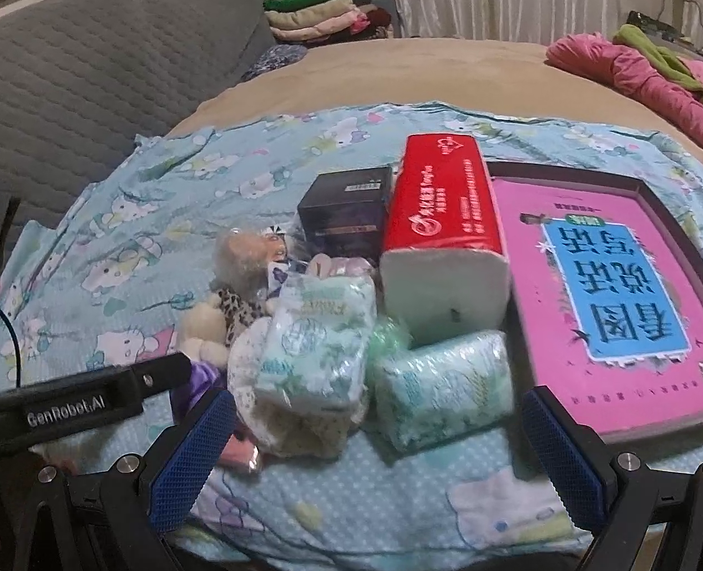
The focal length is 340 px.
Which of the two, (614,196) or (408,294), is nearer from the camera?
(408,294)

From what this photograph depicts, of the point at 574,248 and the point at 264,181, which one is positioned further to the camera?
the point at 264,181

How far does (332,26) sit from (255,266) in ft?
5.992

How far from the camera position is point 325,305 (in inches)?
7.32

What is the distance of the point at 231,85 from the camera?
1.127 metres

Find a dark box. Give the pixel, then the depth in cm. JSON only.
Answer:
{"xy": [349, 210], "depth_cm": 27.4}

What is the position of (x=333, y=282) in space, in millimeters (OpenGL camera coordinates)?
(-10, 2, -192)

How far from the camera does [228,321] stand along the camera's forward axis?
249 millimetres

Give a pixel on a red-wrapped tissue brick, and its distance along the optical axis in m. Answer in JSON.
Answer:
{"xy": [443, 221], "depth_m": 0.196}

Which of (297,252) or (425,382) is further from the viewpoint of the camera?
(297,252)

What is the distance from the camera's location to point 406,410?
0.542 ft

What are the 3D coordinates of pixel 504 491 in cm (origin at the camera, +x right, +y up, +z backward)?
(8.4, -11.7, -15.5)

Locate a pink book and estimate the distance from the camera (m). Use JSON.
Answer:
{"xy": [621, 288], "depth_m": 0.230}

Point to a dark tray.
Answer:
(682, 243)

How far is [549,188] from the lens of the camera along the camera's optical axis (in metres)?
0.334

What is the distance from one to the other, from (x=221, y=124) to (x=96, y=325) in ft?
1.876

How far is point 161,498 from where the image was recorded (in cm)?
6.3

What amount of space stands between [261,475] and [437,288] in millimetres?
160

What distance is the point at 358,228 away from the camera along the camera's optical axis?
28.2 cm

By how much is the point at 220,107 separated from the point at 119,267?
0.652m

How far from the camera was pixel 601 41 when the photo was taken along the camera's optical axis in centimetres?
68.0
